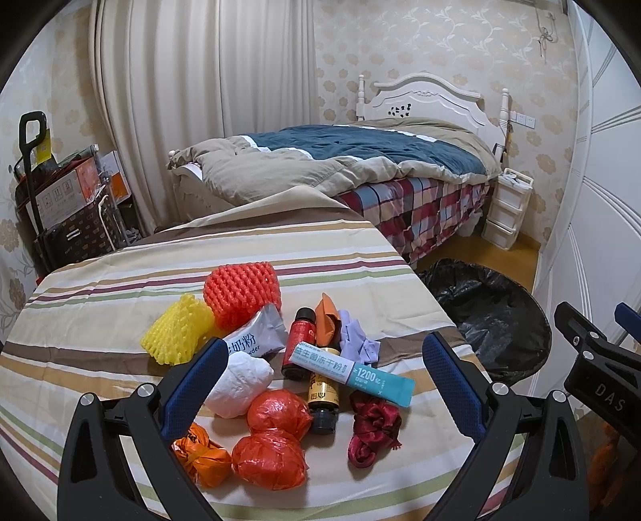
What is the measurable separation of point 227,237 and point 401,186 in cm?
56.0

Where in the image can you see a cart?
(29, 178)

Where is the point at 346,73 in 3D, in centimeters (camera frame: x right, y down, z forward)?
(26.7, -214.5, 205.1)

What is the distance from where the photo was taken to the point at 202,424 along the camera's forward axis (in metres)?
0.15

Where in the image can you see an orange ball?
(202, 455)

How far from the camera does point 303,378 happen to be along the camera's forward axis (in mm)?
186

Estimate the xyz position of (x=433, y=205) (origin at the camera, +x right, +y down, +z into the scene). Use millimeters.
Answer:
(446, -256, 891)

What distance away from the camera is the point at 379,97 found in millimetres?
2040

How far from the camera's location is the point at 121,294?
0.27 m

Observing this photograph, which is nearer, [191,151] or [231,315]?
[231,315]

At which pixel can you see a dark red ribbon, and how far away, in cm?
(371, 425), 14.3 cm

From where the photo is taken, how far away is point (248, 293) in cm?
21.1

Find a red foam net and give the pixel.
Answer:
(240, 292)

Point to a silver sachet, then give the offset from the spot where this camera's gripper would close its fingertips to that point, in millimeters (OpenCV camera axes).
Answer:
(257, 339), offset (-56, 25, 70)

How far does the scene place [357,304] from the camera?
26.1 centimetres

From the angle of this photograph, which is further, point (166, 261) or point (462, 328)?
point (462, 328)

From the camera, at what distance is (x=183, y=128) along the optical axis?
4.737 ft

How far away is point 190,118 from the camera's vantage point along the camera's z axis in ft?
4.75

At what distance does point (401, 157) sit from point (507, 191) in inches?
49.91

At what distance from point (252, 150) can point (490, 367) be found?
1.04m

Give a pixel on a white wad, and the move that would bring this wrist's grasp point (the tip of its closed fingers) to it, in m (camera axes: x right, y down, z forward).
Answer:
(238, 381), offset (-0.056, 0.042, 0.018)

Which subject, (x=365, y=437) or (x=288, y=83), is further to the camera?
(x=288, y=83)

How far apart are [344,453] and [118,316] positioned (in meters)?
0.31
